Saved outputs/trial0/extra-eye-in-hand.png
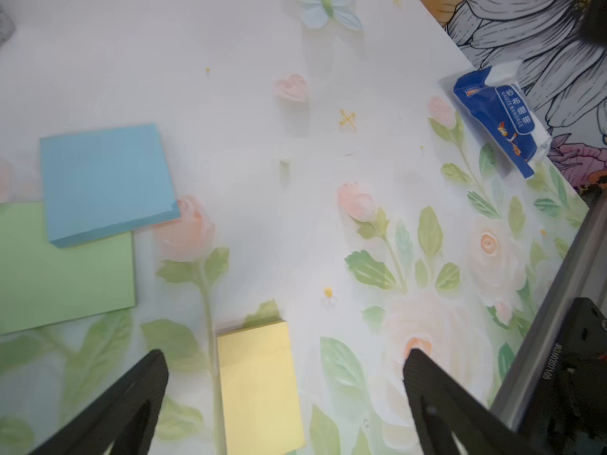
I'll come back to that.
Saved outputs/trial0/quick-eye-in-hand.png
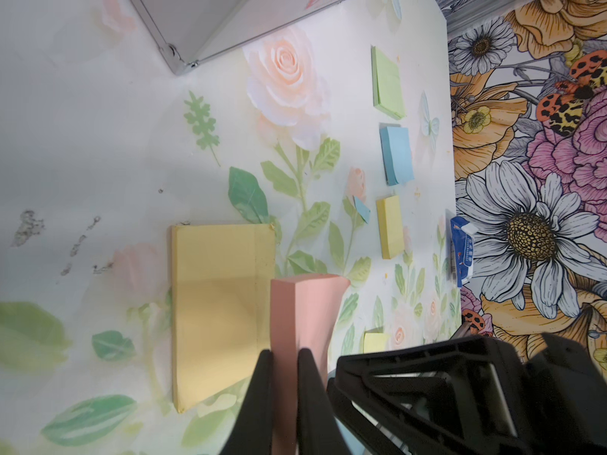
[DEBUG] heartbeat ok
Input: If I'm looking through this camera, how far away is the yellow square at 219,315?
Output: 0.177 m.
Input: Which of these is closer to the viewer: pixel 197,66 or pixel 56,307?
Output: Pixel 56,307.
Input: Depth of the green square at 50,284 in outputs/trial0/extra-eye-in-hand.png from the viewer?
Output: 0.159 m.
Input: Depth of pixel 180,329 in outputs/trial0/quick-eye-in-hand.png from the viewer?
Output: 0.157 m.
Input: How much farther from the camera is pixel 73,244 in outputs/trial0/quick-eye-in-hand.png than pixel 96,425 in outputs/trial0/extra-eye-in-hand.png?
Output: 0.059 m.
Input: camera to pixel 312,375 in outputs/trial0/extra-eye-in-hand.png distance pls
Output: 0.204 m.
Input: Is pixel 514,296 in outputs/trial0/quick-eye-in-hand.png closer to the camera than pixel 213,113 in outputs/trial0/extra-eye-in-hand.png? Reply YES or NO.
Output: NO.
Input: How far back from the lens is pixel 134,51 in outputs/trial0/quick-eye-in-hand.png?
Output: 0.140 m.
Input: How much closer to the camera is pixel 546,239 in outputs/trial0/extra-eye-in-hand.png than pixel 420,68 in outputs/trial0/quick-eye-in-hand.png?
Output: 0.158 m.
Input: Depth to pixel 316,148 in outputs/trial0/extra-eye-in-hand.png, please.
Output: 0.260 m.
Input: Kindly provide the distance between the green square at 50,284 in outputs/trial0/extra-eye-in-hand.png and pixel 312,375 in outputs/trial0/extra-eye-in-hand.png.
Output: 0.194 m.
